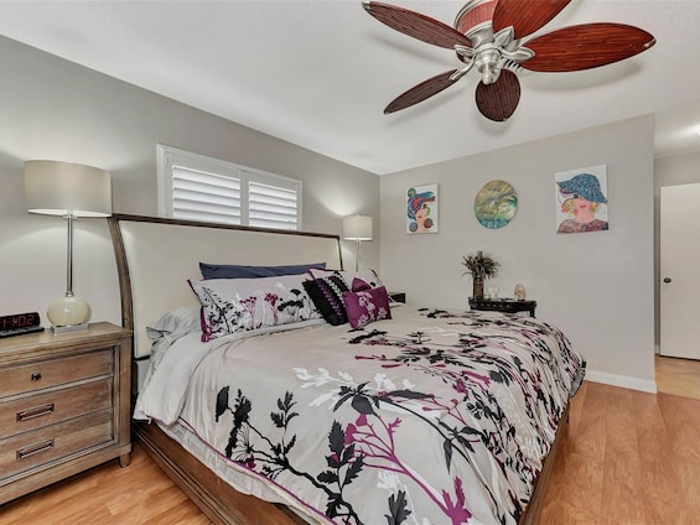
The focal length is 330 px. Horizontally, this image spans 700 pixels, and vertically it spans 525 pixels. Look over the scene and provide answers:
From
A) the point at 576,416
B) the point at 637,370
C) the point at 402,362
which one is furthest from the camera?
the point at 637,370

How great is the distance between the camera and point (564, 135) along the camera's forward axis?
3.22m

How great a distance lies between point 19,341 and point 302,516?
1673 millimetres

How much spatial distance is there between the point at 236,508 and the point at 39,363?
1201 mm

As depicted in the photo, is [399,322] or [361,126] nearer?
[399,322]

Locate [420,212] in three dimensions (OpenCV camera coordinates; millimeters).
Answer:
(950, -666, 4323)

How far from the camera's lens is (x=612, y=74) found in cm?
219

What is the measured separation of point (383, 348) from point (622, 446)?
1.79m

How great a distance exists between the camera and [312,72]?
2.26 m

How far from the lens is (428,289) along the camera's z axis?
4.27 m

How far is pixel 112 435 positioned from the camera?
192 centimetres

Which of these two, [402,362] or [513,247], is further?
[513,247]

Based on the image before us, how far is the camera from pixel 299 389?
1201 mm

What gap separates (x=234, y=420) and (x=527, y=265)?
3.25 meters

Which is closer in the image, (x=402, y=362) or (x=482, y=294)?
(x=402, y=362)

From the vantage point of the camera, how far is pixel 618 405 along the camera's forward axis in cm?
258

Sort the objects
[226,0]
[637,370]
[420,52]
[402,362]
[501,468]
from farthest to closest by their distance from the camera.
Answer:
[637,370] > [420,52] > [226,0] > [402,362] > [501,468]

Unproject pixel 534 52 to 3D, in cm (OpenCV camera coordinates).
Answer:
(85, -96, 147)

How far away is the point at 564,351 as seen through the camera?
207cm

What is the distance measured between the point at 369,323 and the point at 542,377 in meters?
1.07

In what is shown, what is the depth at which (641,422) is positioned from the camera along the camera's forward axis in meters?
2.28

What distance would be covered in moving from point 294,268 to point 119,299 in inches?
49.0

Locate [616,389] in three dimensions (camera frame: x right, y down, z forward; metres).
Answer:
(2.46, 1.17, 2.90)
